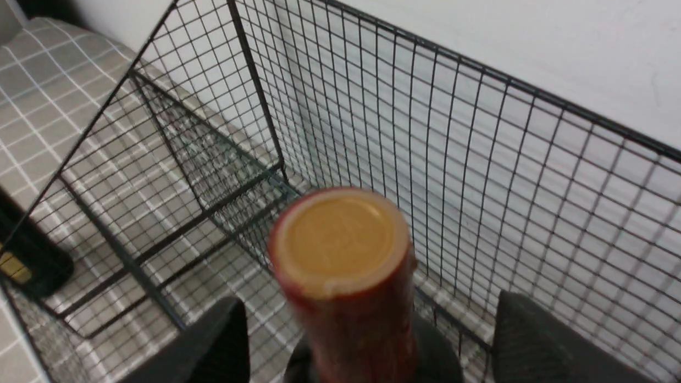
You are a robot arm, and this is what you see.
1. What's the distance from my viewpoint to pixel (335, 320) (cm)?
10.0 cm.
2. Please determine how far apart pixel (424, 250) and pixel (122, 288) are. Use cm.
28.9 cm.
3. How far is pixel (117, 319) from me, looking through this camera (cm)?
45.8 cm.
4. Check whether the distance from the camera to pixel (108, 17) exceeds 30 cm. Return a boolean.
True
